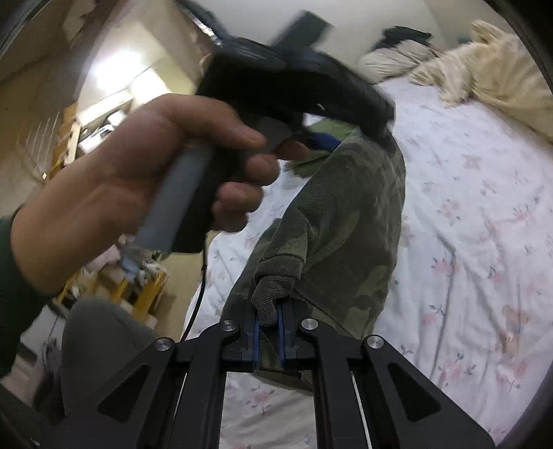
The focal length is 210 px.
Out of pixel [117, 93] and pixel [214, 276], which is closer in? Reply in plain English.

Pretty sure it's pixel [214, 276].

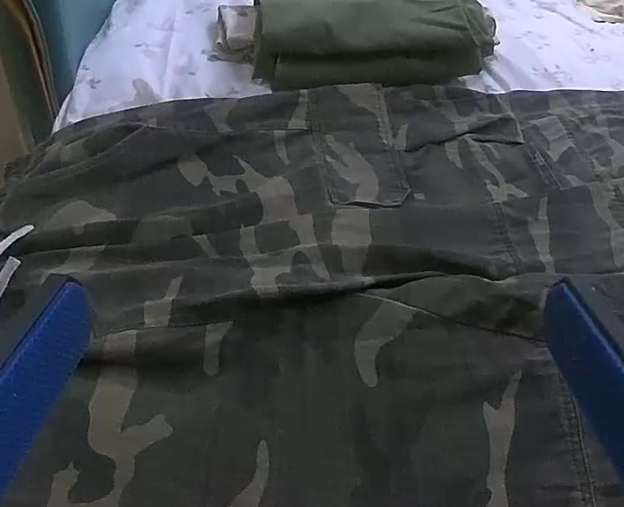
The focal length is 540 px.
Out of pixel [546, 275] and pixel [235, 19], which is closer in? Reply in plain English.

Pretty sure it's pixel [546, 275].

